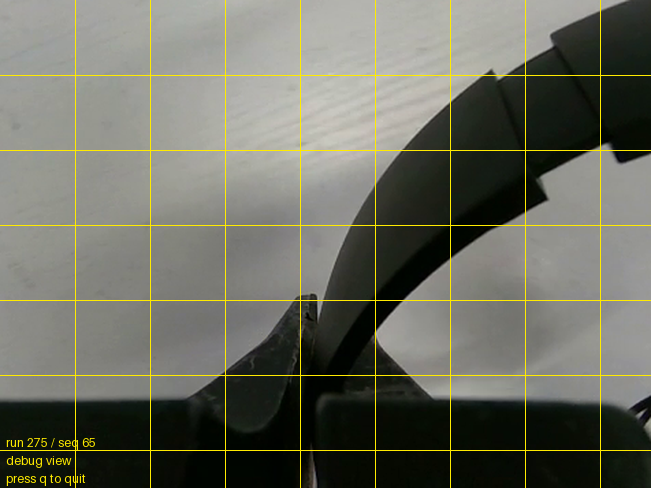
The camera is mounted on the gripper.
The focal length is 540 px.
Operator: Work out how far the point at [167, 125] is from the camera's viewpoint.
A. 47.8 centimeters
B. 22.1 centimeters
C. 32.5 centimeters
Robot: B
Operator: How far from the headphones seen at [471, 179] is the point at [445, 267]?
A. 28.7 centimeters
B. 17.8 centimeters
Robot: B
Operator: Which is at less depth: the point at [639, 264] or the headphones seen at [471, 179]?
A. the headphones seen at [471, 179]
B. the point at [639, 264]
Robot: A
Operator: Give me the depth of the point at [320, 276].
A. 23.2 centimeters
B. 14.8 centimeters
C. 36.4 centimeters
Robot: A
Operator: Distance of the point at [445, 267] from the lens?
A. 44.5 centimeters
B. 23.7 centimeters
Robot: B
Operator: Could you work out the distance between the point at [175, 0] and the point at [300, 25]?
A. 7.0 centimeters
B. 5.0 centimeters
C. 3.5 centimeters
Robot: B
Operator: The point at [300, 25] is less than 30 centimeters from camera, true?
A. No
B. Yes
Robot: B
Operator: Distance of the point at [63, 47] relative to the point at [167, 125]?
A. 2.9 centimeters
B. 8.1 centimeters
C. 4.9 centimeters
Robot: C
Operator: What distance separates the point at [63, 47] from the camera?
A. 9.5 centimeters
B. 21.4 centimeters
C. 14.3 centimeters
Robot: B
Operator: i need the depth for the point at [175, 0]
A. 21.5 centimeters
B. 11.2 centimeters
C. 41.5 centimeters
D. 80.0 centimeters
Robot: A
